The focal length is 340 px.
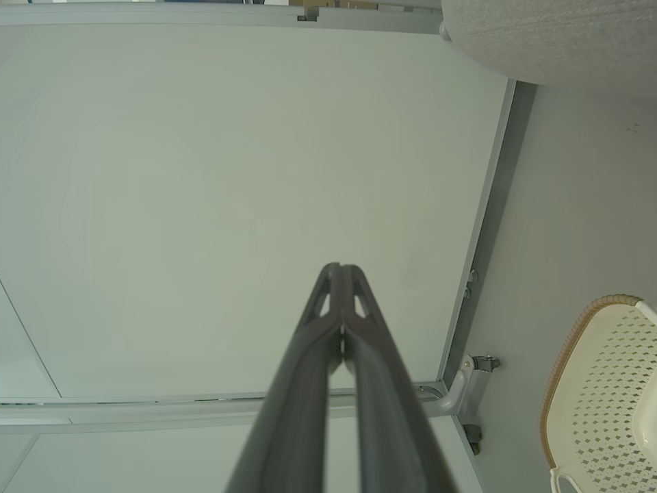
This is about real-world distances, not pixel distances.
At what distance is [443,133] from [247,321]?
0.67m

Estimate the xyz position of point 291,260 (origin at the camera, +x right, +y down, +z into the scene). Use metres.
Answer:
(-0.090, 0.036, 0.832)

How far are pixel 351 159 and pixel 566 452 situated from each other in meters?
0.62

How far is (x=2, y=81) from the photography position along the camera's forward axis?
610 mm

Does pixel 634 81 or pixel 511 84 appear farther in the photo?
pixel 511 84

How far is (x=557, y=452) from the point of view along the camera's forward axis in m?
0.46

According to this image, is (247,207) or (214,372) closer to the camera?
(247,207)

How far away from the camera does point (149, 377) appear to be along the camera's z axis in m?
0.98

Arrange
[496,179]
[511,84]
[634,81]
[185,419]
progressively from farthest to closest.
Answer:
[185,419] → [496,179] → [511,84] → [634,81]

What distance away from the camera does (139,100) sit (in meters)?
0.65

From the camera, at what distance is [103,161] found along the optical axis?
691mm

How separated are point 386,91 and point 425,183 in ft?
0.72

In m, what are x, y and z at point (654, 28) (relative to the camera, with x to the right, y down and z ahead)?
(0.167, -0.112, 0.161)

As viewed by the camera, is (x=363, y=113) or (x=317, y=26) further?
(x=363, y=113)

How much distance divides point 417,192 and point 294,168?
0.28m

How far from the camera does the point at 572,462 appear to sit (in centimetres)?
45.4

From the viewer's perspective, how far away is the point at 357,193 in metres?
0.76

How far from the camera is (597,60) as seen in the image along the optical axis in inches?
8.50

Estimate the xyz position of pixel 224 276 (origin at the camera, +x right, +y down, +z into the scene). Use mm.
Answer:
(-260, 75, 839)

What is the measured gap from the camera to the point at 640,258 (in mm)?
478

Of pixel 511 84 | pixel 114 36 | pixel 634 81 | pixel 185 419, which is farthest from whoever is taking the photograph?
pixel 185 419

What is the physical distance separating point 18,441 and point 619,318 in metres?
1.35

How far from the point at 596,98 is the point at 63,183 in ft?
3.39
